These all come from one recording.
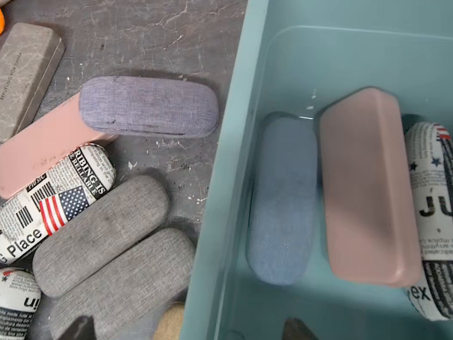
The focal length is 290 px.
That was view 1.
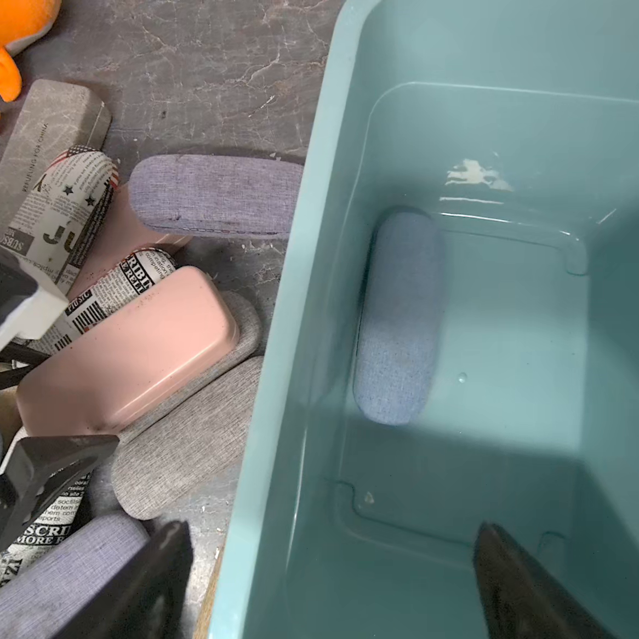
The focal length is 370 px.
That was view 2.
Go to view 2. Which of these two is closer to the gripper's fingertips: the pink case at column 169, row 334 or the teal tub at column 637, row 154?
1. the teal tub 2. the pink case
2

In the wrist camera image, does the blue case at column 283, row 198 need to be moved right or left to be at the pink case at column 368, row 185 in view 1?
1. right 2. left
1

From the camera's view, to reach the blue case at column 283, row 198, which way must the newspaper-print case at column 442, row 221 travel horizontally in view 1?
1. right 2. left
2

